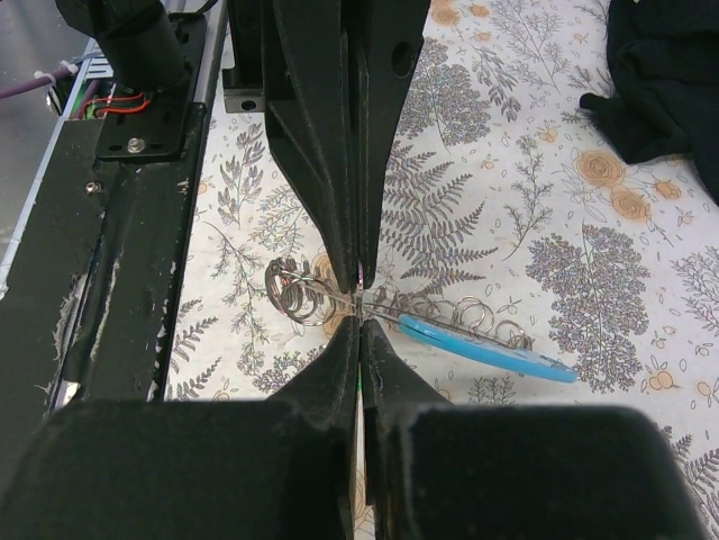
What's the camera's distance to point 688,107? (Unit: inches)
Point 688,107 lies at roughly 14.1 in from the camera.
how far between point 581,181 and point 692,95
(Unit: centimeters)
Measured point to point, point 581,181 and point 692,95 are 12.8 cm apart.
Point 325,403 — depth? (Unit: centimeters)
From the viewpoint of this photo, point 325,403 is 7.8 cm away.
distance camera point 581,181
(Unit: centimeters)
In this image, the depth of point 581,181 is roughly 35.7 cm.
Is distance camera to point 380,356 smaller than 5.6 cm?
no
